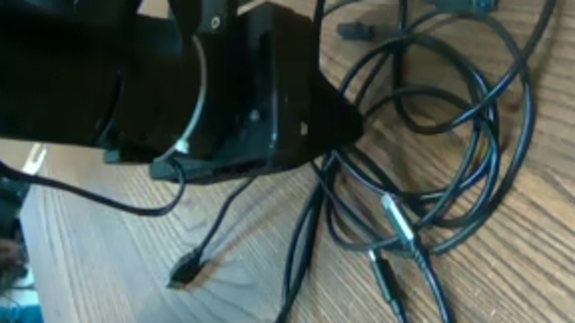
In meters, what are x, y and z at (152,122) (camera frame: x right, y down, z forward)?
(-0.053, -0.016, 0.260)

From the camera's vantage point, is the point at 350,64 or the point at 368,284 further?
the point at 350,64

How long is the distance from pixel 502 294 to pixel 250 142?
0.13 meters

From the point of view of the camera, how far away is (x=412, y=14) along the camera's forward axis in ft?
1.26

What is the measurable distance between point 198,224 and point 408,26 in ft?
0.81

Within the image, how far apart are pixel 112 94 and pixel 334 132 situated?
130 mm

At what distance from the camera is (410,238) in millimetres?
331

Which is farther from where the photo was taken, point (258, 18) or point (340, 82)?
point (340, 82)

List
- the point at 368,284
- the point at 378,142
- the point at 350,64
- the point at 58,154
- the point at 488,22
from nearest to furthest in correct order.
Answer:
1. the point at 488,22
2. the point at 368,284
3. the point at 378,142
4. the point at 350,64
5. the point at 58,154

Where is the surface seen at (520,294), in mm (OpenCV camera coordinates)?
(102, 58, 279)

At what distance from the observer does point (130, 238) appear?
63.0cm

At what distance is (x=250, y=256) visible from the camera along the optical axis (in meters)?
0.46

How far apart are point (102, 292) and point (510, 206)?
471 mm

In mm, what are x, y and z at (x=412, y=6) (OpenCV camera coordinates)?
(76, -94, 386)

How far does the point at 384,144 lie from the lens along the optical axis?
376mm

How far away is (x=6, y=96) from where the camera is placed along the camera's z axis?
0.22 metres

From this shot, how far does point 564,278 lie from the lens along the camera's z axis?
264mm

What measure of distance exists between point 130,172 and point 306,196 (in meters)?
0.31

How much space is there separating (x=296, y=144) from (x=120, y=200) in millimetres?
453

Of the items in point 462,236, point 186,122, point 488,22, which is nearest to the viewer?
point 186,122

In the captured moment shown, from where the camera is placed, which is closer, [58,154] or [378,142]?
[378,142]

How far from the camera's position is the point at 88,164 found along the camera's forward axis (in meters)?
0.80

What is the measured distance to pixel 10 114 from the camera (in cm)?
22.8
